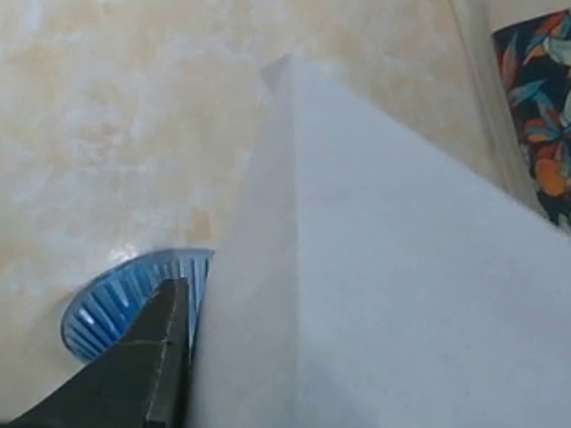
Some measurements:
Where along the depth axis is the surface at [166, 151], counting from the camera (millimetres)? About 407 mm
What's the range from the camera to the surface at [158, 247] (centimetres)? About 39.9 cm
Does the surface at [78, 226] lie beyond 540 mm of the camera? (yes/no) No
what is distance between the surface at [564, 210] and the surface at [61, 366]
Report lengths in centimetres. About 32.7 cm
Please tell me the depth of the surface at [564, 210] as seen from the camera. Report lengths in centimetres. About 48.3 cm
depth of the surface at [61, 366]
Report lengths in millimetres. About 366 mm
